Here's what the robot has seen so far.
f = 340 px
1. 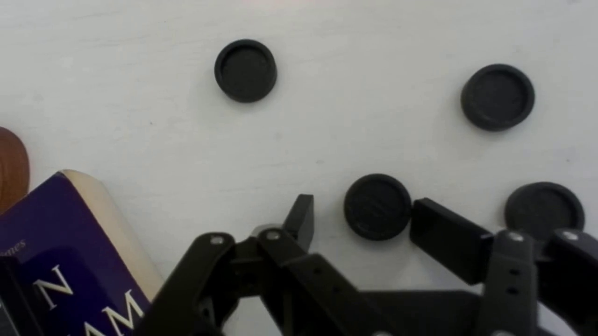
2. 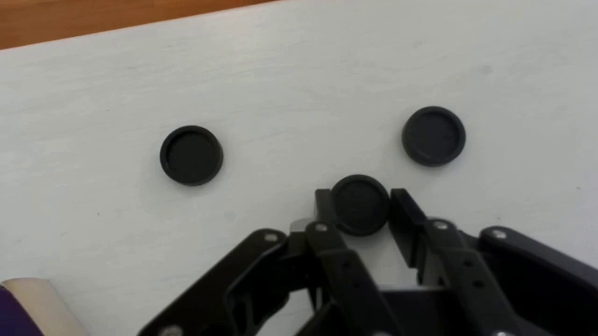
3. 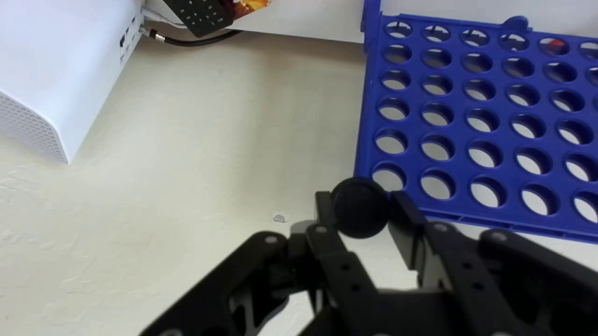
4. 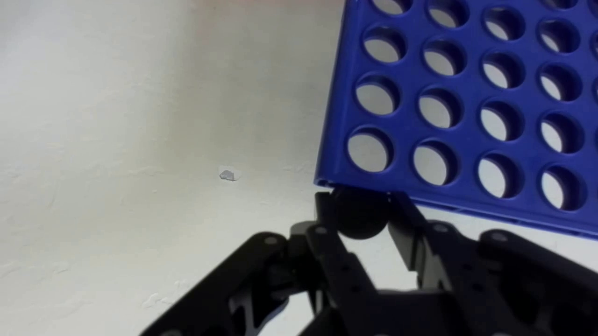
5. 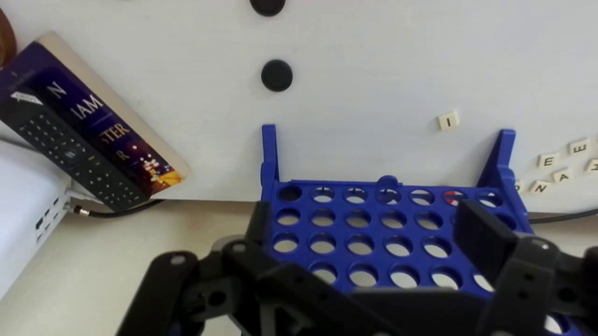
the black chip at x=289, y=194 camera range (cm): 36.7
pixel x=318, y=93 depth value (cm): 36.0
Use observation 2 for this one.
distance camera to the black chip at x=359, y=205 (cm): 16.8
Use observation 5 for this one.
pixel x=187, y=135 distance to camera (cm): 40.1
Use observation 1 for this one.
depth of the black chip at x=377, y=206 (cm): 15.9
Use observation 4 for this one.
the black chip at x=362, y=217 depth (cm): 16.8
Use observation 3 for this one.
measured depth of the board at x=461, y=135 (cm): 25.9
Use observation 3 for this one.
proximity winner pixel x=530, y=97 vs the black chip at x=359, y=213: black chip at x=359, y=213
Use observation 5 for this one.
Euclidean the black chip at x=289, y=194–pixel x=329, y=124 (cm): 9.0
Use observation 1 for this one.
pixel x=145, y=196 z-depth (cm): 17.6
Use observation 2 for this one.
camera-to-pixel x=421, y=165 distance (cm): 17.9
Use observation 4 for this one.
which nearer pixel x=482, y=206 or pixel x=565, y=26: pixel x=482, y=206
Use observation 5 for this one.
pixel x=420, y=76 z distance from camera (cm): 34.1
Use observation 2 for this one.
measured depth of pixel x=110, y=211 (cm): 18.0
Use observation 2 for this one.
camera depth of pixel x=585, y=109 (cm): 18.1
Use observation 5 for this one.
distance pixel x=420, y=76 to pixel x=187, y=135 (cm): 26.5
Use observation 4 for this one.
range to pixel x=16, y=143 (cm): 27.5
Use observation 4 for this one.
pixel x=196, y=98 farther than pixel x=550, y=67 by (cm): 10.4
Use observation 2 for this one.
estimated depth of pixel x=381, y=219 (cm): 16.6
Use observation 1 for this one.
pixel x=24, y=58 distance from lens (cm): 19.3
